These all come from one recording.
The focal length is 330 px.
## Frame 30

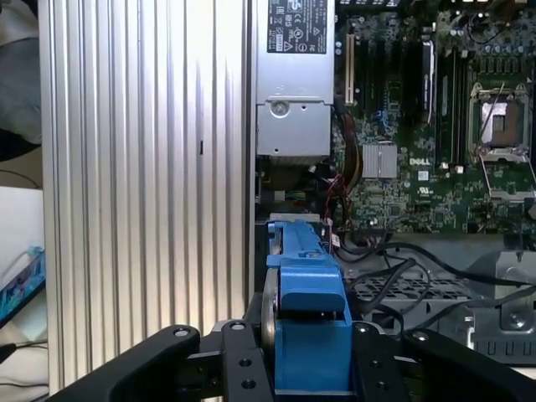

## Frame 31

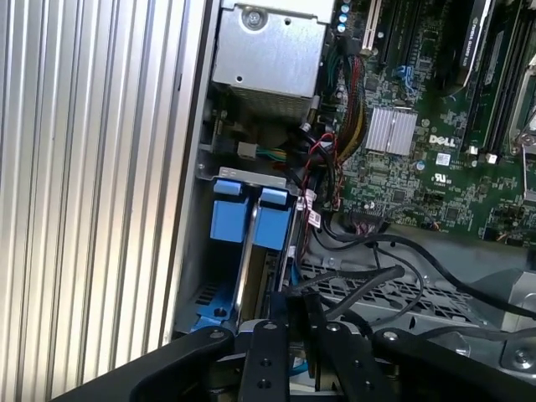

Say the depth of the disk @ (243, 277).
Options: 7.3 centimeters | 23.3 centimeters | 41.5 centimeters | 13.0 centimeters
23.3 centimeters

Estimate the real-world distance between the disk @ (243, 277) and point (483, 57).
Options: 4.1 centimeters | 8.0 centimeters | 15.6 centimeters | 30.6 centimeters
30.6 centimeters

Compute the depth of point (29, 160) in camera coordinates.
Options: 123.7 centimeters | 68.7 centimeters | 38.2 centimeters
38.2 centimeters

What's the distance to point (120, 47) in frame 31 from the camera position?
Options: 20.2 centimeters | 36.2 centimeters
36.2 centimeters

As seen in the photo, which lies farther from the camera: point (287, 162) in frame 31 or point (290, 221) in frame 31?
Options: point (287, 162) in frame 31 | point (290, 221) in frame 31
point (287, 162) in frame 31

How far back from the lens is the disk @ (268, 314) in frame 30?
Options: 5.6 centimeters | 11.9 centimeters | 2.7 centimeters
11.9 centimeters

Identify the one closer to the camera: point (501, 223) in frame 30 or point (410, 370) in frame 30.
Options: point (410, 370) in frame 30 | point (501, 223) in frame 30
point (410, 370) in frame 30

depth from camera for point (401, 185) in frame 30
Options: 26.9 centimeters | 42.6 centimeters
42.6 centimeters

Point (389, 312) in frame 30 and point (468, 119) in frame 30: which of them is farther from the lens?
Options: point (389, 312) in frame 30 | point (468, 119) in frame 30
point (468, 119) in frame 30

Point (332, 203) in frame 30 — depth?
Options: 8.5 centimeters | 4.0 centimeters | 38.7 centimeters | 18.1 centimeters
38.7 centimeters

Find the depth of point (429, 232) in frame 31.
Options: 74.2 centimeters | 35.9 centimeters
35.9 centimeters

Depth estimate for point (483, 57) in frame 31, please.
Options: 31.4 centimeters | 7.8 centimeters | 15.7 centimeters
31.4 centimeters

